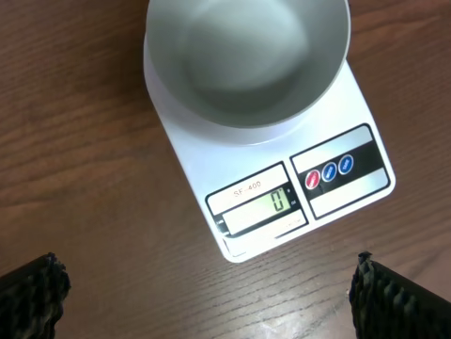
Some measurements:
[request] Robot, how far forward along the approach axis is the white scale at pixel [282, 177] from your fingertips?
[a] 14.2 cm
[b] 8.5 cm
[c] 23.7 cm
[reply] [a]
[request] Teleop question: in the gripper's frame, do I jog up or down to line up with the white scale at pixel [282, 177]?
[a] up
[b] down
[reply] [b]
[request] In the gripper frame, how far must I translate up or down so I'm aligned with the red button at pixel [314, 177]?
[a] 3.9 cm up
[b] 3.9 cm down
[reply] [b]
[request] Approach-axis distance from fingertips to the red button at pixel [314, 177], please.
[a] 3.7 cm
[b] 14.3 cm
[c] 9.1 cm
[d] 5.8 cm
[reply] [b]
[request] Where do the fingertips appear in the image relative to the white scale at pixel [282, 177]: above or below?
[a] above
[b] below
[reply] [b]
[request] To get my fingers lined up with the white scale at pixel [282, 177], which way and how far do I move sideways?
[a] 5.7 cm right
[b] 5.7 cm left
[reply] [a]
